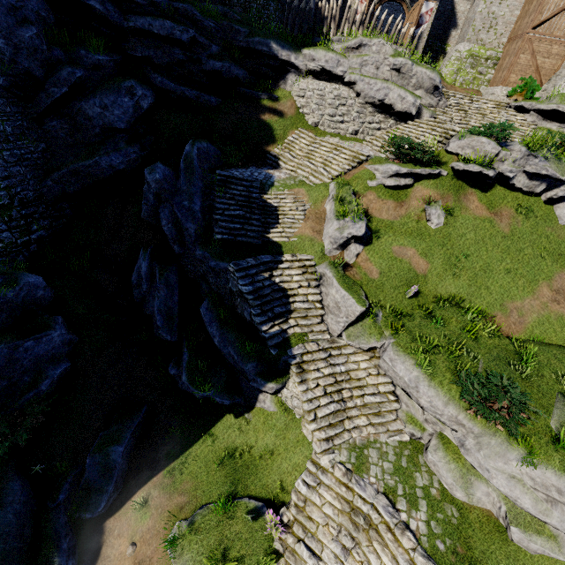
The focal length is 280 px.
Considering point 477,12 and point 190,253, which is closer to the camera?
point 190,253

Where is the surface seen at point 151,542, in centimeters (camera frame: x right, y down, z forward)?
(-422, 837, 909)

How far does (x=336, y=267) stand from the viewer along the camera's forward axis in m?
12.9

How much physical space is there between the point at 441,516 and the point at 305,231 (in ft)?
37.6

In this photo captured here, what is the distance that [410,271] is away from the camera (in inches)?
520

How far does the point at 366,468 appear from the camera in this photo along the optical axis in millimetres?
9461

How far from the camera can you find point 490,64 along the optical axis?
21.6m

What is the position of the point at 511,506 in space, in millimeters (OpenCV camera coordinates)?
(6709, 6554, 8273)

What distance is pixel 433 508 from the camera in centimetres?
880

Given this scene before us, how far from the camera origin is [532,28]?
1847cm

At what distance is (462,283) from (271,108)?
15316mm

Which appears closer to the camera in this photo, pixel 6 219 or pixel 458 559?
pixel 458 559

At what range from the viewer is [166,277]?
43.4ft

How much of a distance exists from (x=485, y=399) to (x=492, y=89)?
76.0 feet

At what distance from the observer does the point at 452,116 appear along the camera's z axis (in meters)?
18.5

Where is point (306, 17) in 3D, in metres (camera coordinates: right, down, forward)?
(1.57, -17.12, 18.23)

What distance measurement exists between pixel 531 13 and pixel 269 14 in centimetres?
1757

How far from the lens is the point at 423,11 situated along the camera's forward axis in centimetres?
2105

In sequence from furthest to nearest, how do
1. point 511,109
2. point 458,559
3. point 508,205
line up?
point 511,109 > point 508,205 > point 458,559

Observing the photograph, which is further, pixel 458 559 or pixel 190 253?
pixel 190 253

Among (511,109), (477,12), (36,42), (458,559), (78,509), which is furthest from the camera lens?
(477,12)

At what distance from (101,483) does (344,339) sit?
10286 millimetres

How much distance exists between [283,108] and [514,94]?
15.6 m
